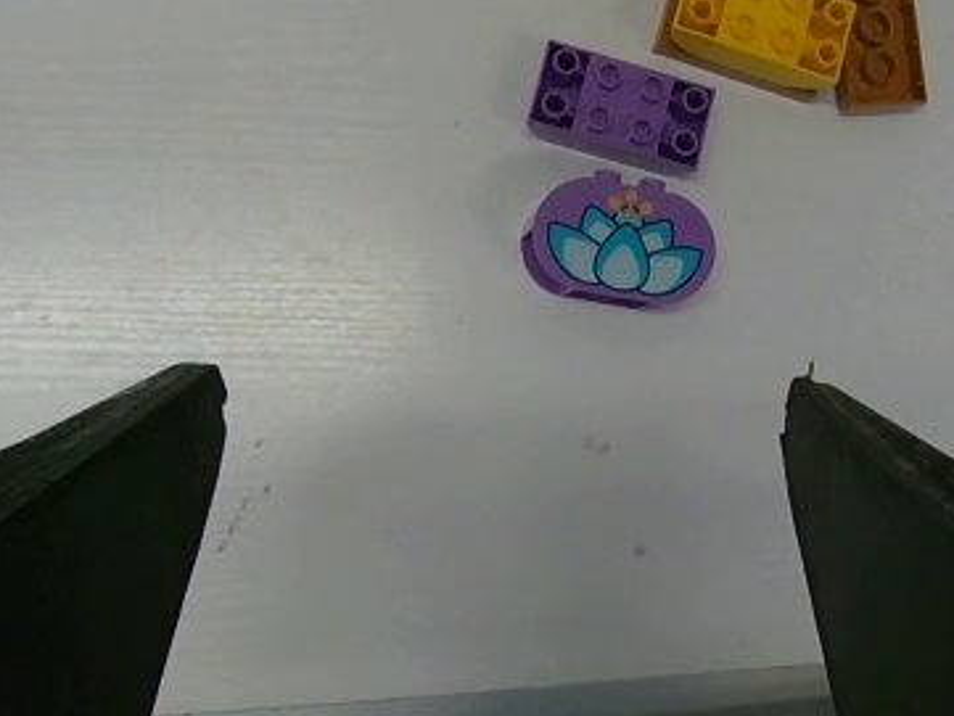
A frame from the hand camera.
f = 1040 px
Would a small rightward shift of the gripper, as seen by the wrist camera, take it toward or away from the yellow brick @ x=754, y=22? toward
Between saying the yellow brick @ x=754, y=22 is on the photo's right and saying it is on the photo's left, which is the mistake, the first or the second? the second
